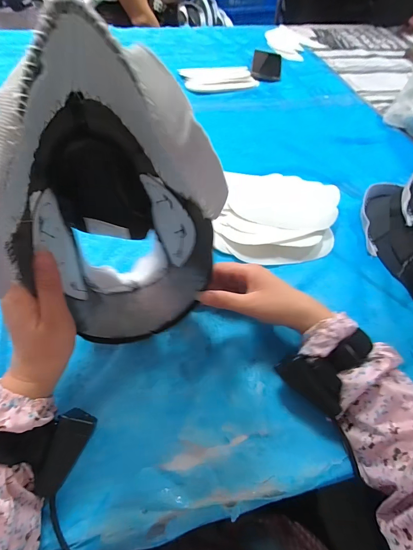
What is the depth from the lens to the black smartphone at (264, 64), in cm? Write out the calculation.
Edges: (266, 51), (266, 82)
Physical size across the view ≈ 7.9 cm
Size in the image = 82 - 51 = 31 px
Focal length ≈ 290 px
Depth = focal length * physical size / size in the image = 290 * 7.9 / 31 = 73.9 cm
